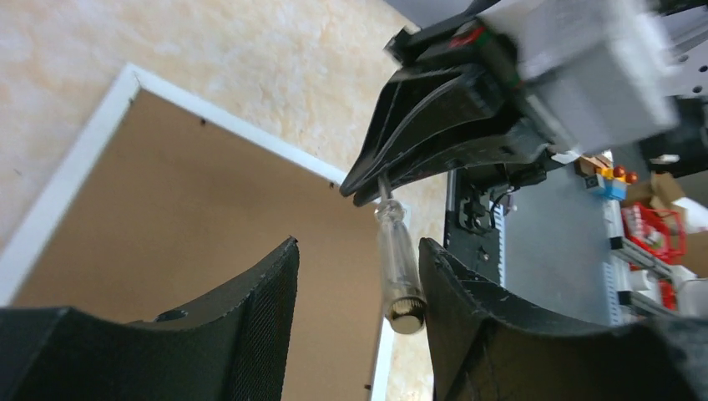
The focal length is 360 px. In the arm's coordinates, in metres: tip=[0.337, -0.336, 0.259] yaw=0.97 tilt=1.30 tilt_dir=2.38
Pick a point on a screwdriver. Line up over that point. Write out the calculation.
Screwdriver: at (404, 300)
Spot straight below the gripper: (236, 301)
Gap right in the picture ≈ 0.007 m
Gap up in the picture ≈ -0.023 m
Picture right, in the arm's axes = (cos(yaw), sin(yaw)) = (cos(0.97), sin(0.97)) = (0.565, 0.825)
Picture up, in the arm's axes = (-sin(yaw), cos(yaw)) = (-0.825, 0.565)
Move = gap right · picture right + gap up · picture up = 0.007 · (0.565, 0.825) + (-0.023) · (-0.825, 0.565) = (0.023, -0.007) m
Target = tip + move = (0.337, -0.336) + (0.023, -0.007) = (0.360, -0.343) m
Distance to move = √(0.023² + (-0.007)²) = 0.024 m
Lined up already (within 0.02 m)? 0.024 ≥ 0.02, so no
